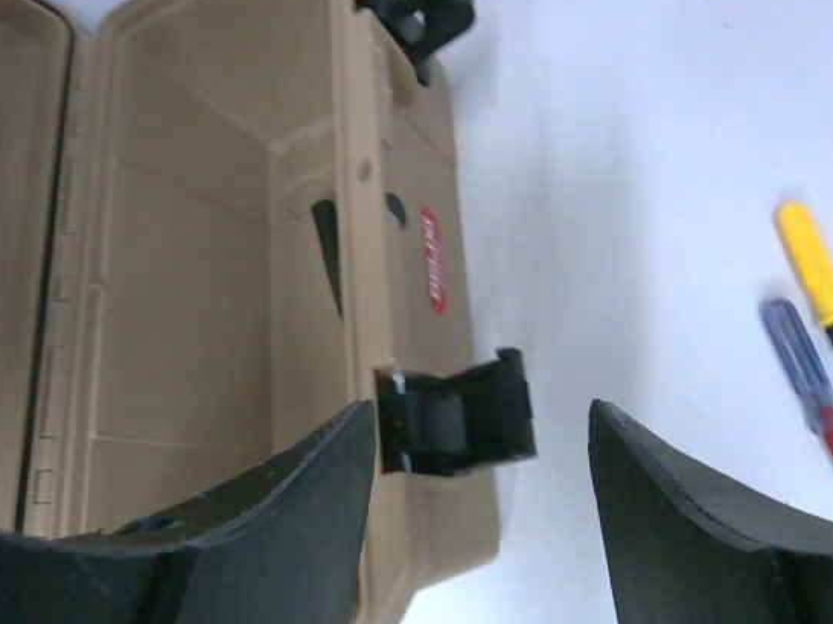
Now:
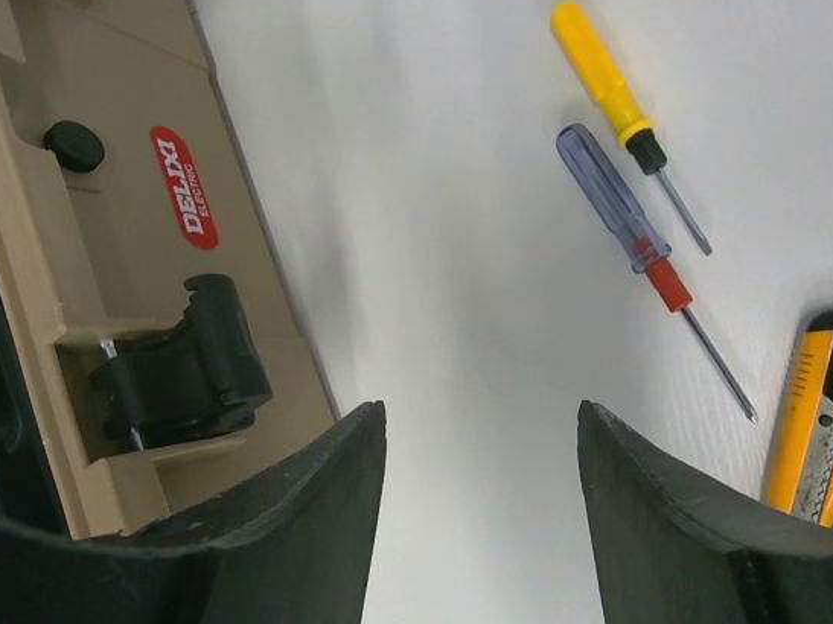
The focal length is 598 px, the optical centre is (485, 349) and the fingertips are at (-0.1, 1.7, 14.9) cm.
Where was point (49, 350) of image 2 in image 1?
[371, 373]
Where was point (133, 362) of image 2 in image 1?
[419, 399]
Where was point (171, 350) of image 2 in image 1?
[439, 396]
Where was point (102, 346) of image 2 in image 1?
[394, 379]
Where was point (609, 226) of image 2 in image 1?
[797, 389]
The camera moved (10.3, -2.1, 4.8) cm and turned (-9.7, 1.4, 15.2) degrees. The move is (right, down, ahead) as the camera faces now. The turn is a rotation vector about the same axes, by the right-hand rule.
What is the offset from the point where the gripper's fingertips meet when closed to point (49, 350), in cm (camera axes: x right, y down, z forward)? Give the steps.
In image 1: (371, 373)
Lens distortion: small
Corrected for the turn = (371, 373) rotated by (9.7, -1.4, -15.2) degrees = (352, 304)
Parallax in x = 352 - 49 = 303 px
Pixels from centre = 352 - 485 = -133 px
Depth = (focal length · move right - pixels from centre · move ahead) / parallax = (598 · 10.3 - (-133) · 4.8) / 303 = (6159.4 - (-638.4)) / 303 = 6797.8 / 303 = 22.4 cm
Right of the camera ≈ -16.6 cm
Down from the camera ≈ 0.0 cm
From the fingertips = (right, down, depth) - fingertips = (-16.6, 0.0, 22.4) - (-0.1, 1.7, 14.9) = (-16.5, -1.7, 7.5) cm
Between the fingers? no
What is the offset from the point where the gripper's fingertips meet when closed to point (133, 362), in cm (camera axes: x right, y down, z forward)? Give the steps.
In image 1: (419, 399)
Lens distortion: small
Corrected for the turn = (419, 399) rotated by (9.7, -1.4, -15.2) degrees = (407, 316)
Parallax in x = 407 - 133 = 274 px
Pixels from centre = 407 - 485 = -78 px
Depth = (focal length · move right - pixels from centre · move ahead) / parallax = (598 · 10.3 - (-78) · 4.8) / 274 = (6159.4 - (-374.4)) / 274 = 6533.8 / 274 = 23.8 cm
Right of the camera ≈ -14.2 cm
Down from the camera ≈ 0.5 cm
From the fingertips = (right, down, depth) - fingertips = (-14.2, 0.5, 23.8) - (-0.1, 1.7, 14.9) = (-14.1, -1.2, 8.9) cm
Between the fingers? no
